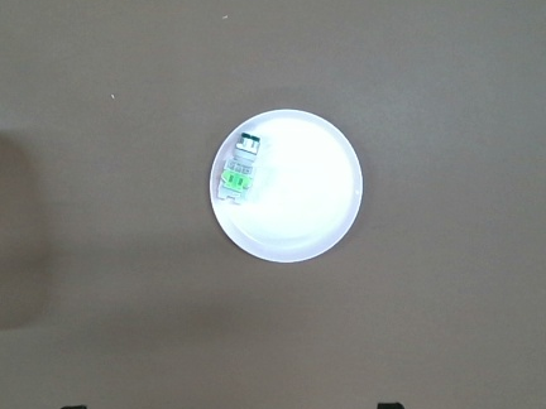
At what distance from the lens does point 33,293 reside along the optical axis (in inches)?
24.67

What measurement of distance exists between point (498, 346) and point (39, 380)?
1.993 feet

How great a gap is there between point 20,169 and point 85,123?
103 mm

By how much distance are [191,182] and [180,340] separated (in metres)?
0.21

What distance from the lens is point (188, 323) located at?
2.056 feet

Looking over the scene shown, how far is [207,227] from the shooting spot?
2.031 feet

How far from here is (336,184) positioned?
0.61 m

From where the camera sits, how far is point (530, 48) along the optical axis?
60.1 centimetres

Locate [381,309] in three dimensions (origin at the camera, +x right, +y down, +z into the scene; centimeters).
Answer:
(13.9, 13.6, 62.2)

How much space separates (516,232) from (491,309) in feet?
0.34

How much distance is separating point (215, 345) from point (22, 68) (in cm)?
42.5

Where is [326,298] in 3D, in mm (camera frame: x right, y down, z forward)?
(69, 121, 622)

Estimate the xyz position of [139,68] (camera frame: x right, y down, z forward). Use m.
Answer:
(-0.164, -0.166, 0.608)

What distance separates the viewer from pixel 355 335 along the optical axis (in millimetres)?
625

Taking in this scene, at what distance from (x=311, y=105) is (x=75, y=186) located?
0.31 metres

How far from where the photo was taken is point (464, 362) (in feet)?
2.05

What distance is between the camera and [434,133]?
60.8 cm

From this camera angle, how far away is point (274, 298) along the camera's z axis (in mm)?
623
